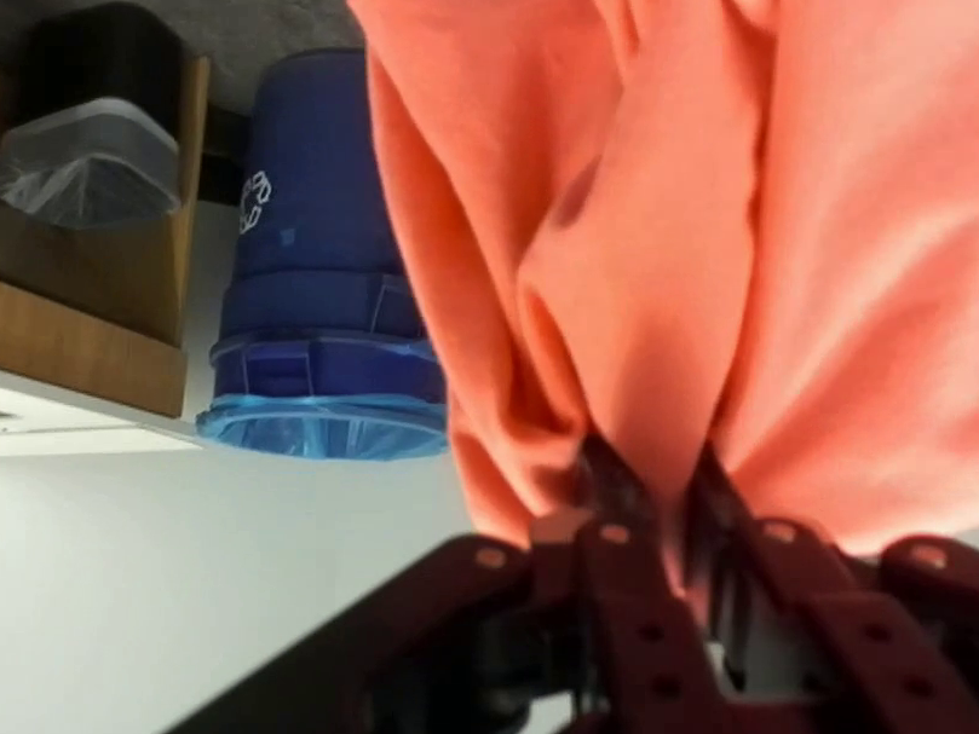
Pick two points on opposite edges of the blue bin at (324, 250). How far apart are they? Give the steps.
Real size ~ 100.7 cm
Edge pixels: (321, 50), (321, 457)
Size in pixels = 457 - 50 = 407 px
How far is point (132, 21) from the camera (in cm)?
199.9
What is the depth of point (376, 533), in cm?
222.4
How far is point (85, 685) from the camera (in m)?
2.063
